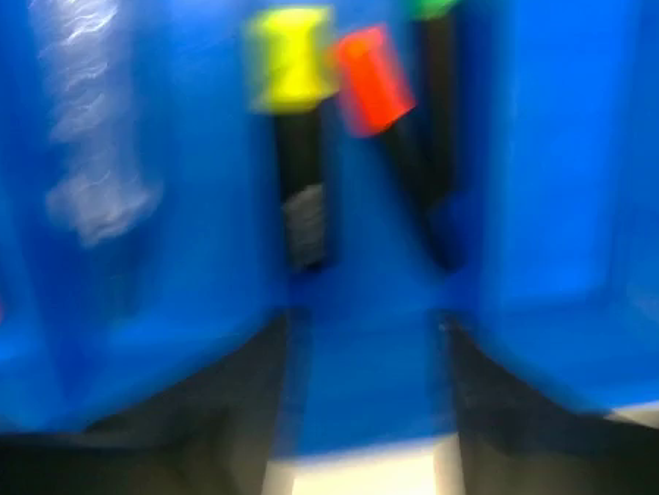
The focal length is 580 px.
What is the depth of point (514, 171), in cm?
26.5
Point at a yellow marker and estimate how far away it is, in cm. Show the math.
Position in the image: (291, 35)
Edges: (289, 7), (296, 111)
Size in the image = √((296 - 289)² + (111 - 7)²) = 104 px
Actual size ≈ 3.9 cm
Distance = focal length · actual size / size in the image = 580 · 3.9 / 104 = 21.8 cm
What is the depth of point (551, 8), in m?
0.238
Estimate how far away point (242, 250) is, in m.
0.252
